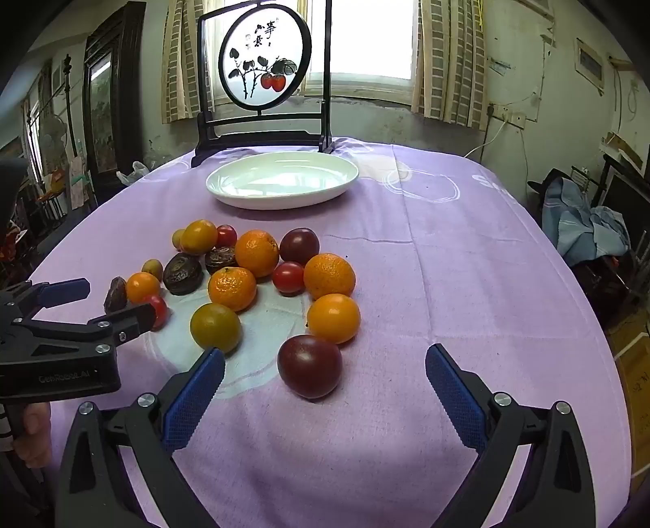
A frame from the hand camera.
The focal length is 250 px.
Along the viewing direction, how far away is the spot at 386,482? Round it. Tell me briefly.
0.11 meters, roughly.
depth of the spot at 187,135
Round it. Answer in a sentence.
The spot at 187,135 sits about 1.15 meters away.
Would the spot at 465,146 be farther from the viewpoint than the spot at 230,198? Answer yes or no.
yes
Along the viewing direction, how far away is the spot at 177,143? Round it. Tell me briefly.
Looks like 1.19 meters.
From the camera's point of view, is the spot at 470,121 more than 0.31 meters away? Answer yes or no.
yes
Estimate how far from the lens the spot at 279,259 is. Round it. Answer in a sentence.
The depth is 0.26 meters.
